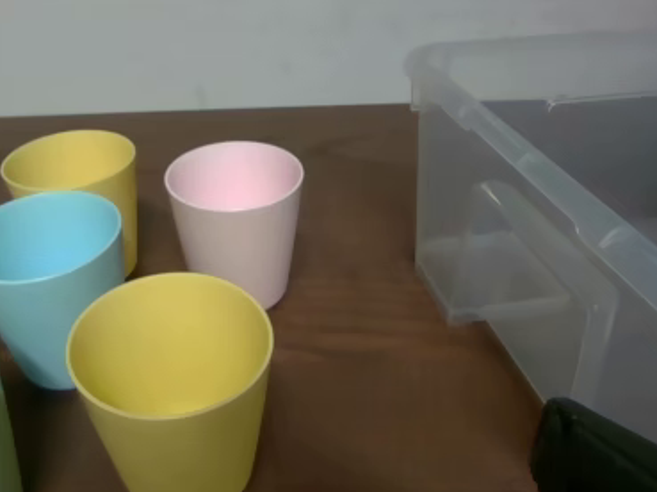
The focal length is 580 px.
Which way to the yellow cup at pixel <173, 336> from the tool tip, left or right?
left
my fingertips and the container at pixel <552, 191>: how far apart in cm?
16.3
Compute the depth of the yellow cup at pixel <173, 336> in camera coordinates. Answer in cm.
25.2
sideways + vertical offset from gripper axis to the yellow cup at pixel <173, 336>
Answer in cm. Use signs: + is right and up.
-3.1, -8.1
